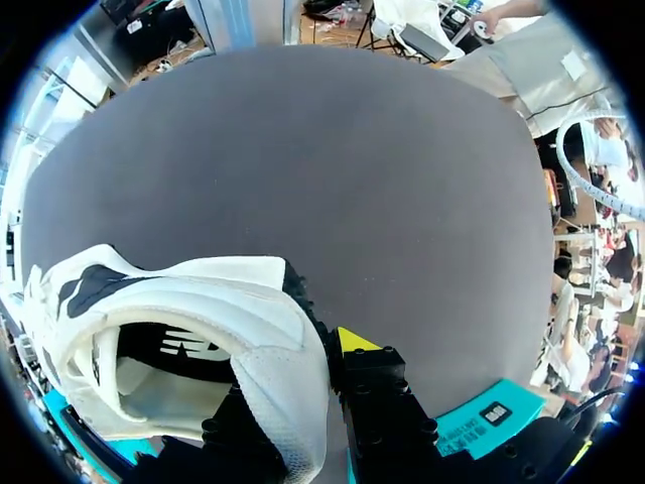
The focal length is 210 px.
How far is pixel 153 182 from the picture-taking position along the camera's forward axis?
0.198 meters

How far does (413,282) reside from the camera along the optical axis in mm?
235

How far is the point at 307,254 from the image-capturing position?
0.220m

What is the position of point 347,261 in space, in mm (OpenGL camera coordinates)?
(28, -16, -225)

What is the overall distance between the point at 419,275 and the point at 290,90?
0.287 metres

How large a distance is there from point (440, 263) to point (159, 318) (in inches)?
11.00

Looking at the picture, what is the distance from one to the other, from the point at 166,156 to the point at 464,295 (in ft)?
1.443

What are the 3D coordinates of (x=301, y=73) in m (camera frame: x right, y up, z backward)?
(-0.026, 0.243, -0.224)

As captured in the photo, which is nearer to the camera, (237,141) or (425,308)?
(237,141)

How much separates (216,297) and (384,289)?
19.7 centimetres

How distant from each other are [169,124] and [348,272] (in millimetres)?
307

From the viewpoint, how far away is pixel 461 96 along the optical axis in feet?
0.851

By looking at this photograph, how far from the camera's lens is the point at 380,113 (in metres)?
0.236

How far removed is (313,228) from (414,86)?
28.8 centimetres

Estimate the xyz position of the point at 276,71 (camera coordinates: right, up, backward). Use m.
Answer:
(-0.062, 0.248, -0.220)

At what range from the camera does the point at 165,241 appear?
20.0cm

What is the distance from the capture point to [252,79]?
0.216 m

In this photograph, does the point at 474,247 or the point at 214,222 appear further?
the point at 474,247

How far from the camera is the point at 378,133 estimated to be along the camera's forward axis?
0.768 feet

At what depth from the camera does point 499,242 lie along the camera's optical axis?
0.258m

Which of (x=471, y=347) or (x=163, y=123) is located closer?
(x=163, y=123)
